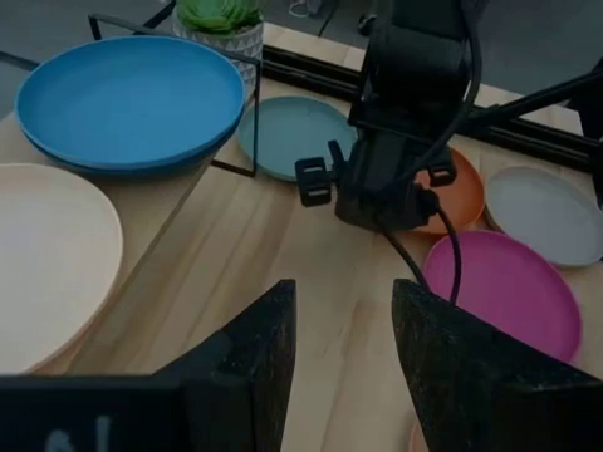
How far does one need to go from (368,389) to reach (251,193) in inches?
11.74

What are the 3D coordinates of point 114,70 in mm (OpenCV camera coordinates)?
(-181, -150, 398)

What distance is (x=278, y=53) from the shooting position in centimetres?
76.9

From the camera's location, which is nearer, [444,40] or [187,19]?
[444,40]

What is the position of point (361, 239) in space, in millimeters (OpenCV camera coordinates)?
(81, 18, 547)

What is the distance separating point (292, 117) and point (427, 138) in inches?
14.86

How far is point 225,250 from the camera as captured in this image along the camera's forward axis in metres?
0.512

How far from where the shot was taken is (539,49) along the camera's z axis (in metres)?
2.803

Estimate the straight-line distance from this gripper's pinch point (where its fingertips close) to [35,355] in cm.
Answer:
25.1

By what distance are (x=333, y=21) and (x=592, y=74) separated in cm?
259.7

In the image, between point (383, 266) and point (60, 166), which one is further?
point (383, 266)

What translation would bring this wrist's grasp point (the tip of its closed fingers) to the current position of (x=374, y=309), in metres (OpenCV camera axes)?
(0.075, 0.080, 0.376)

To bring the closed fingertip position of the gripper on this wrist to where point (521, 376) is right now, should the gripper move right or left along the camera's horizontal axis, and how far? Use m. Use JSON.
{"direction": "right", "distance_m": 0.019}

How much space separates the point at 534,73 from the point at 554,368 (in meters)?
3.121

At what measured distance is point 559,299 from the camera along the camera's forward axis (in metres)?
0.510

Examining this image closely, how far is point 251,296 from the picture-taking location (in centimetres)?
47.7

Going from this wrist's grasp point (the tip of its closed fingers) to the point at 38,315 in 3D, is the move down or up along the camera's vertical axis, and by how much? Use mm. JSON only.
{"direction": "down", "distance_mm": 42}

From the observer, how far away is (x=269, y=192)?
0.579 m

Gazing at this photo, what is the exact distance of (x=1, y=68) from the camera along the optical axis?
6.909 ft

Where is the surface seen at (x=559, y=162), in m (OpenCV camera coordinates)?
(0.453, -0.111, 0.697)

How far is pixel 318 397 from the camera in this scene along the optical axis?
416 millimetres

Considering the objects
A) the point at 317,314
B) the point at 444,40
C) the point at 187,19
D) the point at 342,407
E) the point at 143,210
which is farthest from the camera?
the point at 187,19

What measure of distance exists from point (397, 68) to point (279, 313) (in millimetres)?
271

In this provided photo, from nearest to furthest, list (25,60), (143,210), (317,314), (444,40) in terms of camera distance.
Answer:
1. (444,40)
2. (143,210)
3. (317,314)
4. (25,60)

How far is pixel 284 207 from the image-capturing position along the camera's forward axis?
22.27 inches

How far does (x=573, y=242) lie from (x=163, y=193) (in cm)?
56.9
